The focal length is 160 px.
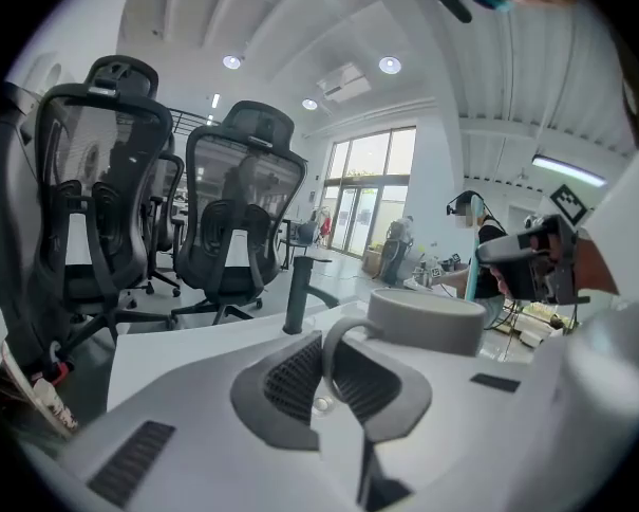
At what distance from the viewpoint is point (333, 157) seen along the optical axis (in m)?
5.654

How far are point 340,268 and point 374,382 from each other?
3233mm

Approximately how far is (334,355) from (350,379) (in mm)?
18

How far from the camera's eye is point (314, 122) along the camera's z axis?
17.719 feet

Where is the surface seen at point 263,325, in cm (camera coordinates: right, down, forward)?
(-12.6, 15.6, 33.3)

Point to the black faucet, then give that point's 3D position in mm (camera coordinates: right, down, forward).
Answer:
[295,294], at (-50, 80, 321)

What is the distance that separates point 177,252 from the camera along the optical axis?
0.654m

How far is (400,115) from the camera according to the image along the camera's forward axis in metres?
3.390

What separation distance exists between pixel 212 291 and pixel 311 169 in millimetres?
6610

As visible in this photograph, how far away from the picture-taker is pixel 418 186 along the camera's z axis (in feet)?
10.736

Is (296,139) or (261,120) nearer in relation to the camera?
(261,120)

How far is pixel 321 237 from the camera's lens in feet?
18.026

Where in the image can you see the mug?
(424, 320)

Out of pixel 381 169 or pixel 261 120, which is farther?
pixel 381 169

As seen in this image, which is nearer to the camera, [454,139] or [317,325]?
[317,325]

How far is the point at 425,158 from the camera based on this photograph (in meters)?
3.105

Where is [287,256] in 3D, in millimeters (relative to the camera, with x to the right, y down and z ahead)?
(-457, 8, 2265)

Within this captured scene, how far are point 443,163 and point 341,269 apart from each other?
11.341 feet

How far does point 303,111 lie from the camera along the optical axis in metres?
4.923
